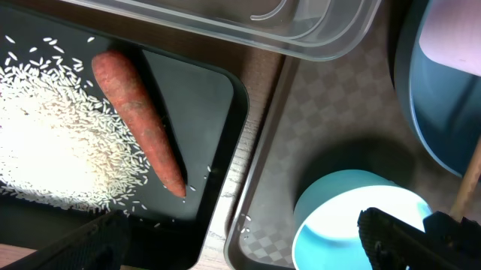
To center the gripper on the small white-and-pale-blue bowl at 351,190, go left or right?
From what I can see, right.
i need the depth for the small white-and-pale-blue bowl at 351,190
180 mm or so.
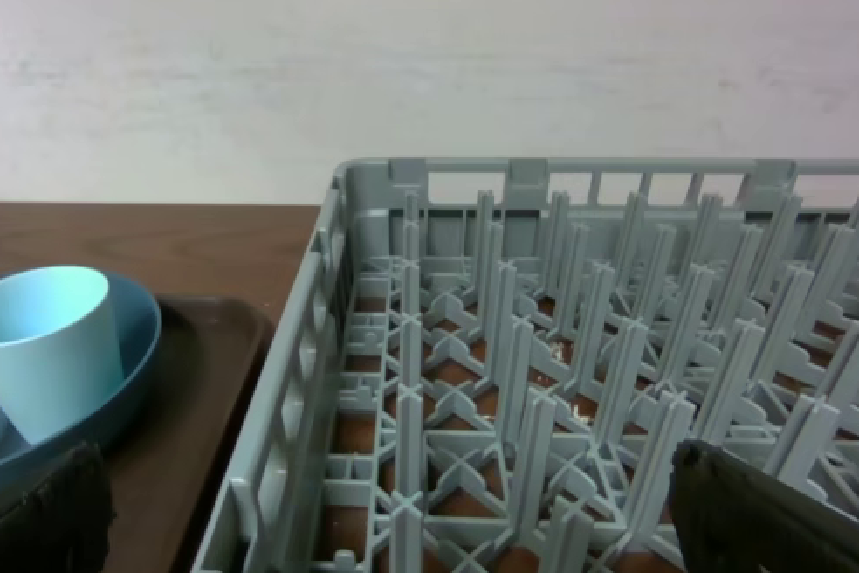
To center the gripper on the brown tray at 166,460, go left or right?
From what I can see, left.
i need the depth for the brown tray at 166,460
319 mm or so.
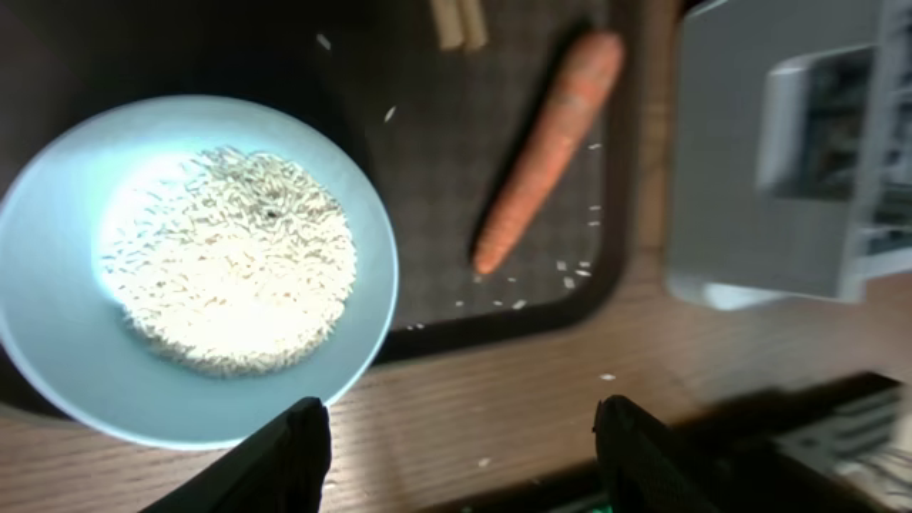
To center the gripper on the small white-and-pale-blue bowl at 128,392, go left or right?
From what I can see, left.
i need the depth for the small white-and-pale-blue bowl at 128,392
162 mm or so.
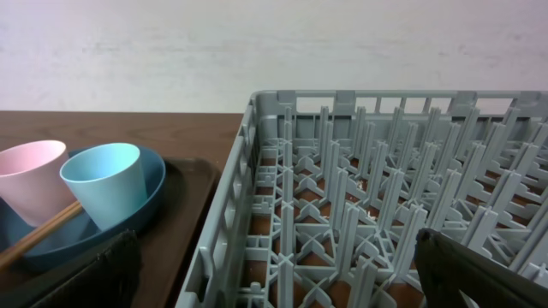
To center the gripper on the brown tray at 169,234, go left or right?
From what I can see, left.
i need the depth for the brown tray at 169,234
324 mm or so.
